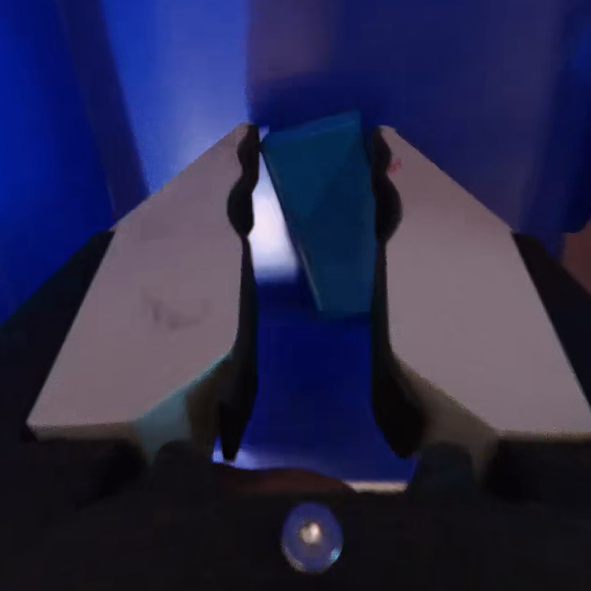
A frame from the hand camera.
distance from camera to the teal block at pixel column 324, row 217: 0.149 metres.
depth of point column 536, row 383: 0.071 metres.
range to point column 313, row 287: 0.164 metres.
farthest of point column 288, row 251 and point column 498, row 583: Point column 288, row 251.
